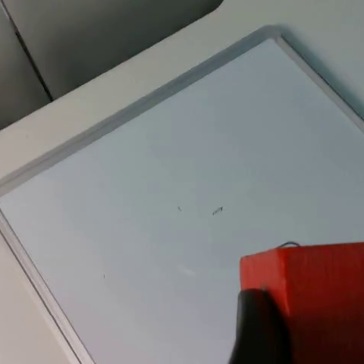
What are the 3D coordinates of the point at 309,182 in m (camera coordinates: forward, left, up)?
(0.488, -0.135, -0.001)

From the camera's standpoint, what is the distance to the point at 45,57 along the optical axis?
55.2 cm

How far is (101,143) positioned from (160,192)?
8.8 centimetres

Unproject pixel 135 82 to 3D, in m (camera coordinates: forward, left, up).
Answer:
(0.550, 0.054, 0.117)

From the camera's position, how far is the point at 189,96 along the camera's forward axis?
0.536 metres

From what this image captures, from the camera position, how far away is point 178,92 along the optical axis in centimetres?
53.9

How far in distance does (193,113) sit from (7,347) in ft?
0.993

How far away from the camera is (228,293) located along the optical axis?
443 mm

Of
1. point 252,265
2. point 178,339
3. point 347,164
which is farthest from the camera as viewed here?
point 347,164

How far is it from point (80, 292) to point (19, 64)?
10.56 inches

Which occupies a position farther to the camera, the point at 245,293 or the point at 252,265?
the point at 252,265

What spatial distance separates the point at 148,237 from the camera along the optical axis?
468 mm

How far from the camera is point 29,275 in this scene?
1.503 feet

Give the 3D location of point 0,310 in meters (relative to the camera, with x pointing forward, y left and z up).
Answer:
(0.449, 0.172, -0.122)

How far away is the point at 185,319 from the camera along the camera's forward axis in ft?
1.428

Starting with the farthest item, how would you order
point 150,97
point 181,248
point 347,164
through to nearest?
point 150,97 > point 347,164 > point 181,248

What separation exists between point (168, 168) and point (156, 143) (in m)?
0.034

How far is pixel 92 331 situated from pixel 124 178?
0.158 metres

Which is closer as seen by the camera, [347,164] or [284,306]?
[284,306]

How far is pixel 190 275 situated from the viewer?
1.482 ft

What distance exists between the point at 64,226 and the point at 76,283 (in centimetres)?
6.0

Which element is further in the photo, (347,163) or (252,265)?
(347,163)

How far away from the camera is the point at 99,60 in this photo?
24.06 inches
